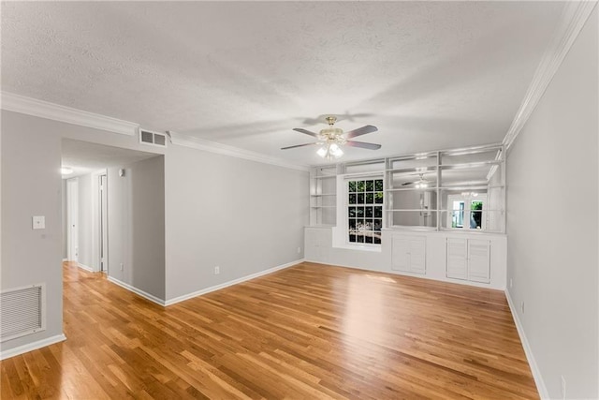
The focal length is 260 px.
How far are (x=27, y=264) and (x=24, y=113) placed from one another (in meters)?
1.50

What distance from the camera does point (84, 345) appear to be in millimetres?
2660

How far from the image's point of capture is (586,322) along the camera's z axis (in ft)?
4.14

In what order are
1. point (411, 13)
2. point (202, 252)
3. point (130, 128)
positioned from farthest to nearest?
1. point (202, 252)
2. point (130, 128)
3. point (411, 13)

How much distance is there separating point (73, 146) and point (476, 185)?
627 cm

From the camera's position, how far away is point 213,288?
173 inches

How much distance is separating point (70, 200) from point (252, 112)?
21.0 feet

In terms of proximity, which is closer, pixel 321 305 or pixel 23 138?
pixel 23 138

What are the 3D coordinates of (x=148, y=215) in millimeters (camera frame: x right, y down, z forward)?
(-2354, 248, 4031)

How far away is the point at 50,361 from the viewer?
7.88 feet

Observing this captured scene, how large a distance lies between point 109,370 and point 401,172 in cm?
596

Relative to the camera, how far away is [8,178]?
2.49 metres

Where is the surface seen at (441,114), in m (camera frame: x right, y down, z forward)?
(1.65, -0.99, 3.02)

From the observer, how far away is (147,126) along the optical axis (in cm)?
346

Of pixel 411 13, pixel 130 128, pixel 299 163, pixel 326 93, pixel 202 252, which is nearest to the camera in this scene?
pixel 411 13

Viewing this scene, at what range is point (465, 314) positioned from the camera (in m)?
3.38

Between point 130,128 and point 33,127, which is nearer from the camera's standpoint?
point 33,127

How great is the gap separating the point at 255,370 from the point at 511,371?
7.21 feet

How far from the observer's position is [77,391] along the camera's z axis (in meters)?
2.01

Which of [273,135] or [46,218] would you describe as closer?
[46,218]

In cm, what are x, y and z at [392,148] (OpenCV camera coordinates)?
(172, -95, 478)

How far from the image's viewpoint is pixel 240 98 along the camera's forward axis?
2.55 meters

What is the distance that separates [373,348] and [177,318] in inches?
94.9
